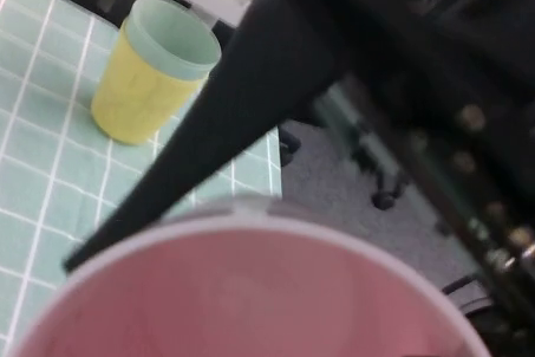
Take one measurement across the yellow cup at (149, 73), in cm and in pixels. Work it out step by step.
Physical span ≈ 11.8 cm
Opposite edges: (109, 137), (189, 11)
Span in pixels = √((189 − 109)² + (137 − 11)²) = 149 px
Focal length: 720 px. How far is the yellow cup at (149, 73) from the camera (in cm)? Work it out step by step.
Depth = focal length × physical span / span in pixels = 720 × 11.8 / 149 = 57.0 cm
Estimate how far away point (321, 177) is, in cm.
211.5
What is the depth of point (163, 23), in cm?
56.4
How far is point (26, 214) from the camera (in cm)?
48.8
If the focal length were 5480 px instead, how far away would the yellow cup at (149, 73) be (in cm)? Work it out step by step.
Depth = focal length × physical span / span in pixels = 5480 × 11.8 / 149 = 434.0 cm
